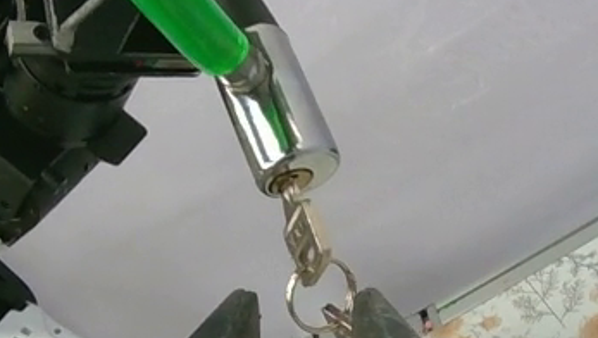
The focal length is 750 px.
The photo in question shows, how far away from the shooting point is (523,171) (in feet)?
2.59

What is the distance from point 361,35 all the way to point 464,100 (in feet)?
0.41

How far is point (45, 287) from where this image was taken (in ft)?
2.73

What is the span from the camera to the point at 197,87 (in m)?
0.75

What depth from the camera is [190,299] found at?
2.759ft

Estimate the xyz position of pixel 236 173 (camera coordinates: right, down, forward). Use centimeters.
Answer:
(-6.5, 0.6, 78.4)

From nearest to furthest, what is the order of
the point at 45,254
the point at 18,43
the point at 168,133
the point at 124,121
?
the point at 18,43, the point at 124,121, the point at 168,133, the point at 45,254

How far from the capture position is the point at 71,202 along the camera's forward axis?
2.605ft

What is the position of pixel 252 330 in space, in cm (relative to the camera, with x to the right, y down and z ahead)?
(-0.7, 2.6, 11.9)

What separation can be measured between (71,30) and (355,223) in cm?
59.5

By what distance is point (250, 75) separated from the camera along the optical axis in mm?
178

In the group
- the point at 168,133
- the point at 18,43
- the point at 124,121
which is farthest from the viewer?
the point at 168,133

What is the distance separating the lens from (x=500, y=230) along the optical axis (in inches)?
32.06

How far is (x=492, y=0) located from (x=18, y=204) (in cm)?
50.2

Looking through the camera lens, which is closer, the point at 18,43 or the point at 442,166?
the point at 18,43

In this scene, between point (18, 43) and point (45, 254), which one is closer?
point (18, 43)

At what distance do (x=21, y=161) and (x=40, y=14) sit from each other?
13.8cm

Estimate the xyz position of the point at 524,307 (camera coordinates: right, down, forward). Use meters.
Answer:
(0.207, 0.128, 0.675)

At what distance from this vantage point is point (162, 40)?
0.851 feet

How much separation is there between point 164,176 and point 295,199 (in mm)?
623

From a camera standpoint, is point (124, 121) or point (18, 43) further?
point (124, 121)

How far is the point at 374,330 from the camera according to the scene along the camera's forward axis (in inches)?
4.54

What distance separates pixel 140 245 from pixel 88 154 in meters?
0.43
